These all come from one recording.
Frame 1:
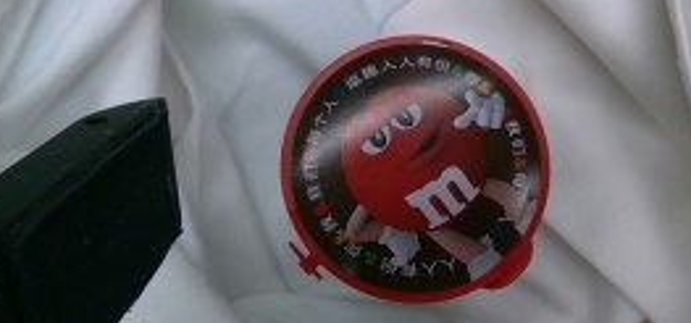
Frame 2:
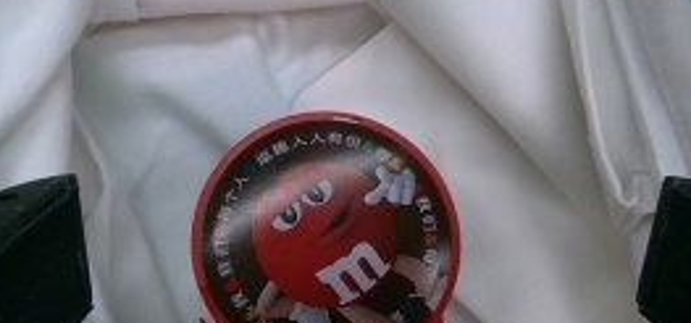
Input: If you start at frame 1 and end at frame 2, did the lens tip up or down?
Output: up
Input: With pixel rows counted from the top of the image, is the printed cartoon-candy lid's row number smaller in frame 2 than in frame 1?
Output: no
